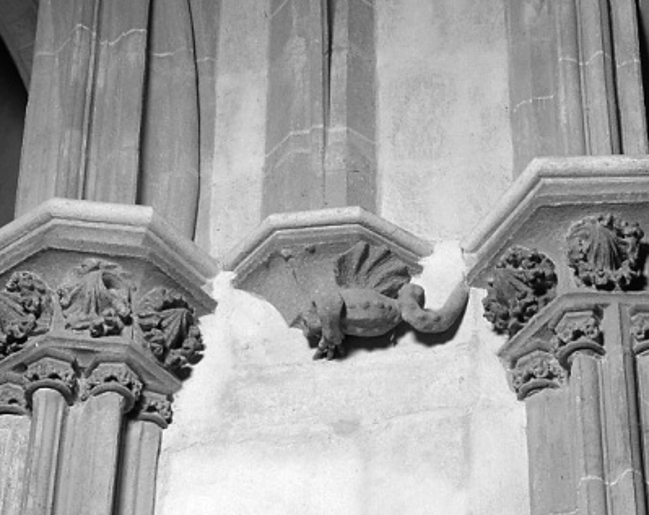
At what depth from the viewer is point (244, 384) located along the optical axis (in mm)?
6373

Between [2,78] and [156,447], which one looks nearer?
[156,447]

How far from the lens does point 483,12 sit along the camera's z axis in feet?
23.0

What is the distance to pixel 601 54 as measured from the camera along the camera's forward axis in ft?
21.6

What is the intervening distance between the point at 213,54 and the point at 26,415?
1.44 meters

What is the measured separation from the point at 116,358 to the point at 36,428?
0.30 meters

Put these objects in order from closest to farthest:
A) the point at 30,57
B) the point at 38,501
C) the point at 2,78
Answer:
the point at 38,501
the point at 30,57
the point at 2,78

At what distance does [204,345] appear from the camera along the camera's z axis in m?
6.44

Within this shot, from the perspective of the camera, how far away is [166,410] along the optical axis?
20.6ft

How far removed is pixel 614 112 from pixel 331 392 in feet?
3.77

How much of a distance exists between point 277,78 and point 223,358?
0.96m

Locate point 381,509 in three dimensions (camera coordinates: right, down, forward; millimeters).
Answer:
(153, 677, 6065)

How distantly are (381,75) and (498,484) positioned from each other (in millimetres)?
1476

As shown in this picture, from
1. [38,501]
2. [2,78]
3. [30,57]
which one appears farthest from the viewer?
[2,78]

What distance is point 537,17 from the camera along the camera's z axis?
22.5ft

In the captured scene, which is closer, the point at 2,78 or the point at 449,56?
the point at 449,56

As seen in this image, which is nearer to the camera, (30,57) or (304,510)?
(304,510)

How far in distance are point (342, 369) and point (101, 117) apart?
3.65 feet

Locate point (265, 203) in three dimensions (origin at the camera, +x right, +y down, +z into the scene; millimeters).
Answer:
(-173, -159, 6681)

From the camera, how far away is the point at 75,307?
6.29 metres

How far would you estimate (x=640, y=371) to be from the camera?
597cm

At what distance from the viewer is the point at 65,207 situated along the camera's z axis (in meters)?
6.38

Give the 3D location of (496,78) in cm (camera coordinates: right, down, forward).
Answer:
(52, -54, 686)
